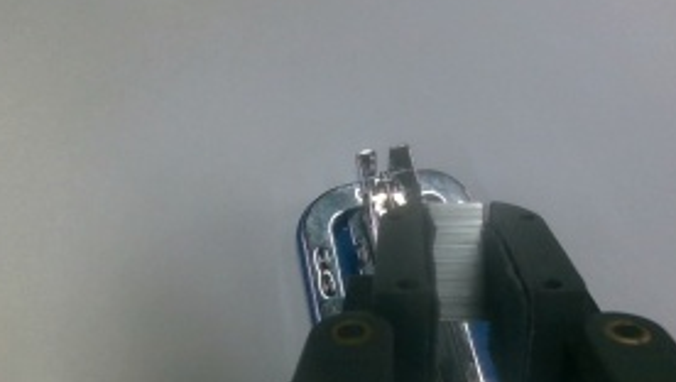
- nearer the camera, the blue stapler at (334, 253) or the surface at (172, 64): blue stapler at (334, 253)
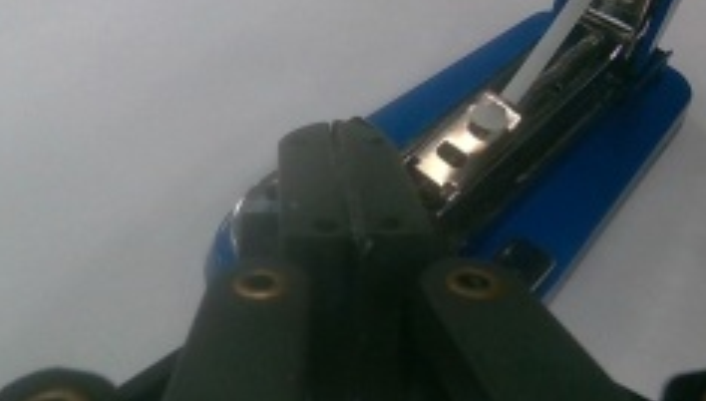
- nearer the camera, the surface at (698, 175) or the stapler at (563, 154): stapler at (563, 154)
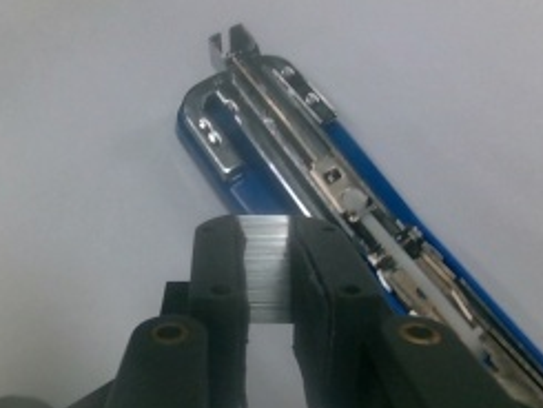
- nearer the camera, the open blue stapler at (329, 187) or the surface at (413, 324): surface at (413, 324)
